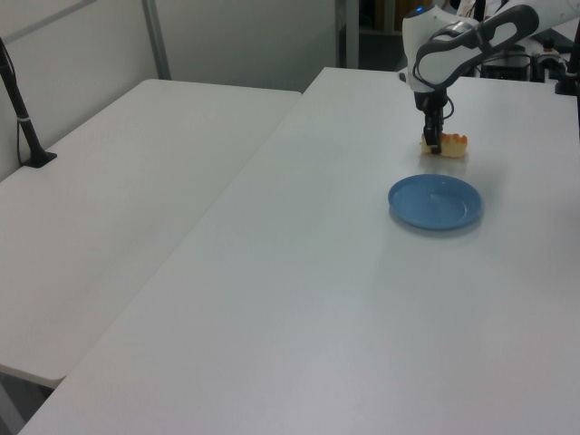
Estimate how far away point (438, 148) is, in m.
1.380
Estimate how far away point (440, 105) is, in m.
1.303
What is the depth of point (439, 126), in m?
1.342
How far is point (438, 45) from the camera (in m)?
1.103
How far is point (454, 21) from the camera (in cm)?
116.5
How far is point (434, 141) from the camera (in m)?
1.345
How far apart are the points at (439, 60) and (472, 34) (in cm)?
8.1
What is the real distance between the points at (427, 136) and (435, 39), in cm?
26.3
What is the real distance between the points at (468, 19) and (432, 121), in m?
0.247
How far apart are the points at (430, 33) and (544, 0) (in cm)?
26.5
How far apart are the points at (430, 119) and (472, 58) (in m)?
0.261
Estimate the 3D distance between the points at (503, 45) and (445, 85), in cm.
14.5
